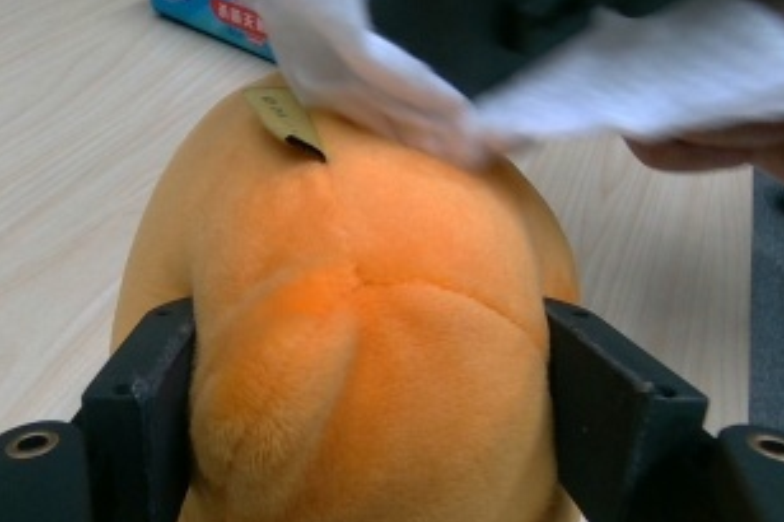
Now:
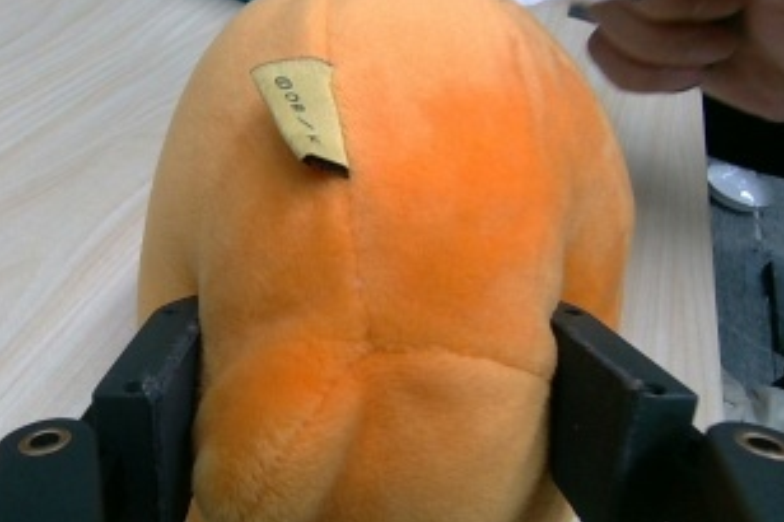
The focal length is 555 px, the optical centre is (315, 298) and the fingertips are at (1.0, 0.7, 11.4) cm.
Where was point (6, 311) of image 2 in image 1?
out of view
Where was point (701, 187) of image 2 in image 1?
[741, 269]
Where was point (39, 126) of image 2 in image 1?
[36, 204]
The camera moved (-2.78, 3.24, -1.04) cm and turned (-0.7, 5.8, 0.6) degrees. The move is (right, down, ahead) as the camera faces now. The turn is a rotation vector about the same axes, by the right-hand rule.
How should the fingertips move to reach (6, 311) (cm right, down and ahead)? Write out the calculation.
Match in image 1: out of view, so can't triangulate
Estimated depth ~ 17.7 cm
Right of the camera = (x - centre x) * depth / focal length = (6 - 315) * 17.7 / 555 = -9.9 cm
Down from the camera = (y - centre y) * depth / focal length = (311 - 298) * 17.7 / 555 = 0.4 cm
From the fingertips = (right, down, depth) - fingertips = (-9.9, 0.4, 17.7) - (1.0, 0.7, 11.4) = (-10.9, -0.3, 6.3) cm
Between the fingers? no
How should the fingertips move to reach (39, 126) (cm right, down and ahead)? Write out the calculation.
Match in image 1: (36, 204)
Lens distortion: small
Without the rotation = (36, 204) rotated by (0.7, -5.8, -0.6) degrees = (-40, 195)
Disparity in x = -40 - 39 = -79 px
Pixels from centre = -40 - 315 = -355 px
Depth = (focal length * move right - pixels from centre * move ahead) / disparity = (555 * (-2.78) - (-355) * (-1.04)) / (-79) = (-1542.9 - 369.2) / (-79) = -1912.1 / (-79) = 24.2 cm
Right of the camera ~ -12.2 cm
Down from the camera ~ -7.6 cm
From the fingertips = (right, down, depth) - fingertips = (-12.2, -7.6, 24.2) - (1.0, 0.7, 11.4) = (-13.2, -8.3, 12.8) cm
Between the fingers? no
